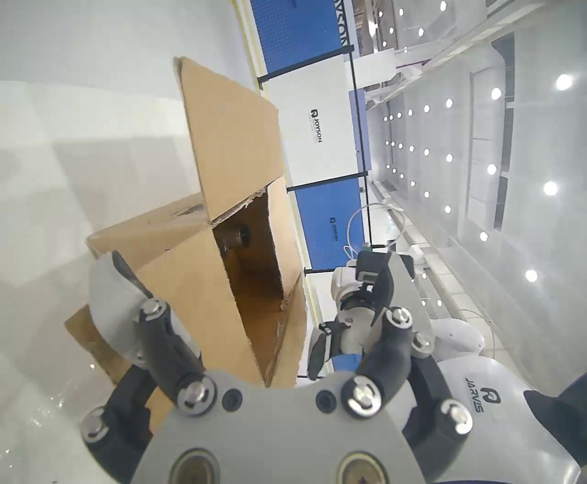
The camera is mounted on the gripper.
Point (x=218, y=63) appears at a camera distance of 1.77 metres.
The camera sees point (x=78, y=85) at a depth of 0.75 metres.
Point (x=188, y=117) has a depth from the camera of 0.15 metres.
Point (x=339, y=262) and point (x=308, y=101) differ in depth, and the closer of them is point (x=308, y=101).
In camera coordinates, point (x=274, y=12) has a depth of 2.26 metres.
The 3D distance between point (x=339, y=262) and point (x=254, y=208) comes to 3.27 metres.
